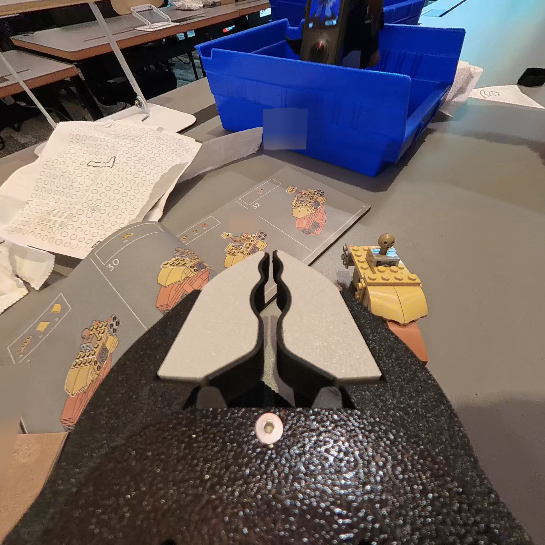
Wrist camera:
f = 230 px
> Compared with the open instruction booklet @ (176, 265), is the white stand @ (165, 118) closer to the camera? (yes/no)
no
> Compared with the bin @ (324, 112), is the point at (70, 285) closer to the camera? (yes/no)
yes
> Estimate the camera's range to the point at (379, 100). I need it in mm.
Roughly 223 mm.
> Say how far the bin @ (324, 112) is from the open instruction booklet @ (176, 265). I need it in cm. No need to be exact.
Estimated: 24 cm.
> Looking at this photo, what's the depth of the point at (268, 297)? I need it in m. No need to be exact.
Roughly 0.19 m.
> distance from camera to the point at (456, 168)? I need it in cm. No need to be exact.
It's roughly 29 cm from the lens.
